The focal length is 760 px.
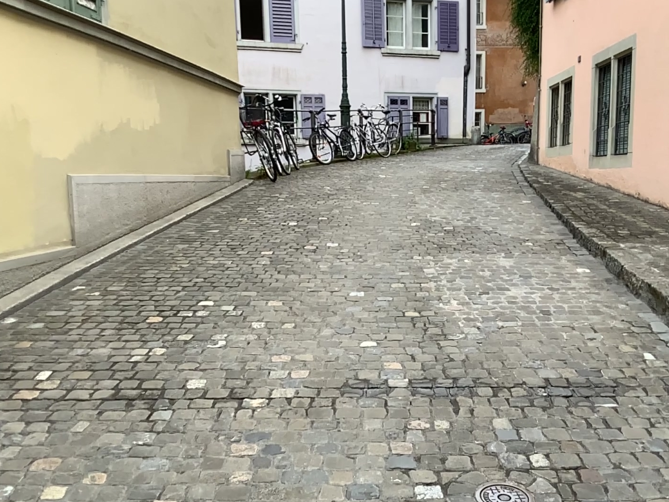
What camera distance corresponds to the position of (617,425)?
2924 millimetres

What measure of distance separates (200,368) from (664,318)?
2.54 metres

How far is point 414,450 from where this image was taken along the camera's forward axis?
2771 mm

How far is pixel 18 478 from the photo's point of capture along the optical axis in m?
2.63

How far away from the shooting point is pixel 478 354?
3.73 metres

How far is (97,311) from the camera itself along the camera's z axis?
4477 millimetres

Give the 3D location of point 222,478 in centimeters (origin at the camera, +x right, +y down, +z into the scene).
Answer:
(-39, 78, 260)

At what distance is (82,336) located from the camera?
406 cm

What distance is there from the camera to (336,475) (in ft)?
8.54

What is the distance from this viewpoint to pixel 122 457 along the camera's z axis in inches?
109

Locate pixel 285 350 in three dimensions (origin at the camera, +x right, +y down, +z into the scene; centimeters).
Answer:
(-24, 50, 381)

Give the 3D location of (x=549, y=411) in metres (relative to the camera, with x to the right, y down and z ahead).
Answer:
(0.89, 0.66, 3.07)

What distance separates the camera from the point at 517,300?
15.2ft

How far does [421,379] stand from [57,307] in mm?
2333
